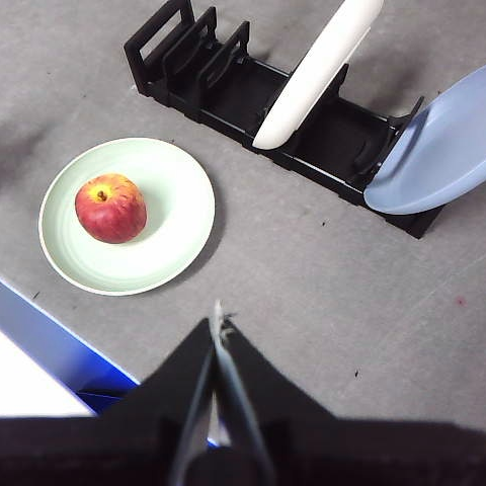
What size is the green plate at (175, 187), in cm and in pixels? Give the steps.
Actual size: about 19.9 cm
Opposite edges: (46, 256), (206, 176)
Size in the image = sqrt((206 - 46)^2 + (256 - 176)^2) = 179 px
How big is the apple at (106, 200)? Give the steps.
Actual size: about 7.4 cm
Opposite edges: (95, 177), (126, 240)
Size in the image = sqrt((126 - 95)^2 + (240 - 177)^2) = 70 px
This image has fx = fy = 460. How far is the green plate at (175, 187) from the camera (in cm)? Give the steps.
Depth = focal length * actual size / size in the image = 460 * 19.9 / 179 = 51.1 cm
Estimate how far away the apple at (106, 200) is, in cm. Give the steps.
Depth = focal length * actual size / size in the image = 460 * 7.4 / 70 = 48.6 cm
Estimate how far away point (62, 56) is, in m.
0.653
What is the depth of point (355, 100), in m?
0.584
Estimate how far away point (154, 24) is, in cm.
55.8
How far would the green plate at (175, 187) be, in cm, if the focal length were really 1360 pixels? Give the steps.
Depth = focal length * actual size / size in the image = 1360 * 19.9 / 179 = 151.2 cm
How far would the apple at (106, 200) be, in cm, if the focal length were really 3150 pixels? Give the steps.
Depth = focal length * actual size / size in the image = 3150 * 7.4 / 70 = 333.0 cm
